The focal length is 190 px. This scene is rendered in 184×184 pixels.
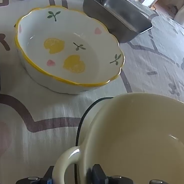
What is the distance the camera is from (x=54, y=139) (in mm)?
197

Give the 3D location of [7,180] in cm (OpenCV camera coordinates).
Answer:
(-8.1, 8.3, 15.1)

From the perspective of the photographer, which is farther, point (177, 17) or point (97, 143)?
point (177, 17)

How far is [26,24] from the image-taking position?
0.229 m

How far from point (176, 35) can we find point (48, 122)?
0.535m

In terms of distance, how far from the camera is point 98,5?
1.051ft

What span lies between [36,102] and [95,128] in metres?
0.091

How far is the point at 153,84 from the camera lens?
1.104 ft

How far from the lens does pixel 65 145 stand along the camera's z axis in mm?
198

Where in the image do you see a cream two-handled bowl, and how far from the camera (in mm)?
[145, 144], 196 mm

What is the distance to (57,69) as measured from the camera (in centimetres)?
23.9

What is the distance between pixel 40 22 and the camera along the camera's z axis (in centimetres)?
25.4

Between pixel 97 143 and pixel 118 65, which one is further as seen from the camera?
pixel 118 65

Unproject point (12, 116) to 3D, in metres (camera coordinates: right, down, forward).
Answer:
(-0.086, 0.025, 0.188)

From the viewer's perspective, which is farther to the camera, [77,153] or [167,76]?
[167,76]

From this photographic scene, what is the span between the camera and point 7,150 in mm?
167

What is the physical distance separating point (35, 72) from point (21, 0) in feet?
0.649

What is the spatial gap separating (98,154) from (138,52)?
26.6 centimetres
